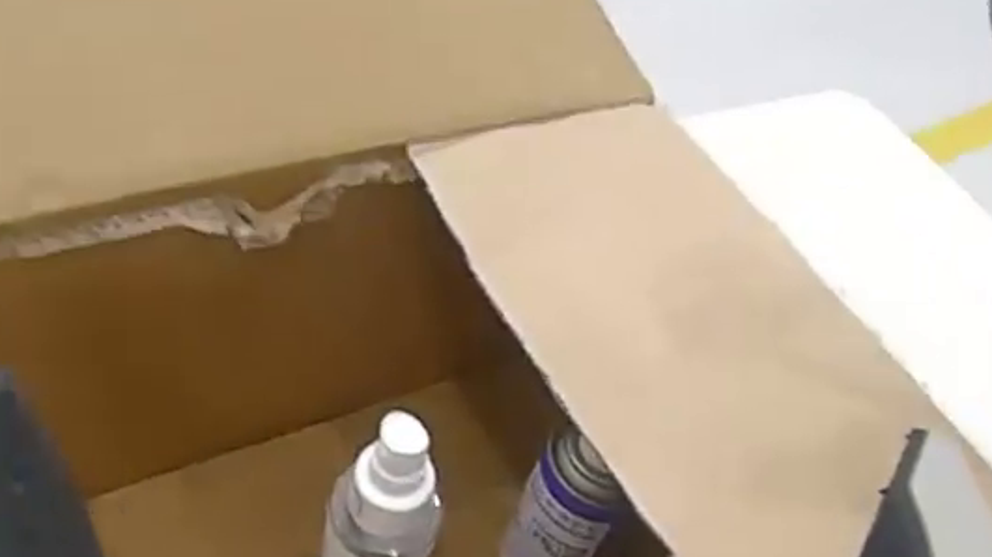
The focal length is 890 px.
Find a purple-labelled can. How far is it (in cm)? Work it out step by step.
Pixel: (566, 528)
Edges: (522, 494), (601, 545)
Size in pixels = sqrt((601 - 522)^2 + (545 - 494)^2) = 94 px
Real size ≈ 3.6 cm
Depth = focal length * real size / size in pixels = 890 * 3.6 / 94 = 34.1 cm
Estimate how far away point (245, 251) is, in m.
0.32
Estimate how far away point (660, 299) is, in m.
0.32
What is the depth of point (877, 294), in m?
0.56
